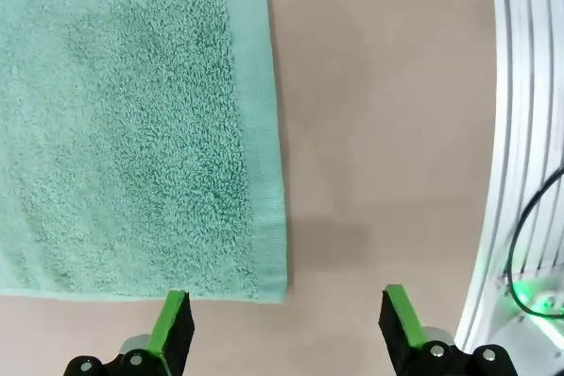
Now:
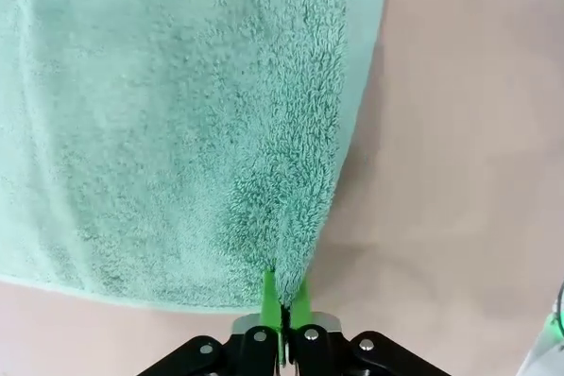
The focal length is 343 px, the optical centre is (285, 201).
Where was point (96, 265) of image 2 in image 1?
[48, 265]
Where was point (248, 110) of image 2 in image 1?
[153, 119]
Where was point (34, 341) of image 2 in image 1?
[6, 346]
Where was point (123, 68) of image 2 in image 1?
[54, 95]
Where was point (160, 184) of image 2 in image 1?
[88, 189]
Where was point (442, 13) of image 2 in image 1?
[303, 17]
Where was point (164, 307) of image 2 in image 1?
[106, 298]
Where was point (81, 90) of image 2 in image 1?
[24, 115]
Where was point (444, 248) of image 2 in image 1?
[335, 225]
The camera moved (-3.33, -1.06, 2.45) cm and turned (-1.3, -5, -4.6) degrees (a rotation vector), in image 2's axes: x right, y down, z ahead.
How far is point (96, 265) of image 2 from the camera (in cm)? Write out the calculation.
In image 1: (48, 265)
Lens distortion: too large to triangulate
Estimated depth ≈ 17.1 cm
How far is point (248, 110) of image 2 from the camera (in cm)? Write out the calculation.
In image 1: (153, 119)
Lens distortion: too large to triangulate
Estimated depth ≈ 13.0 cm
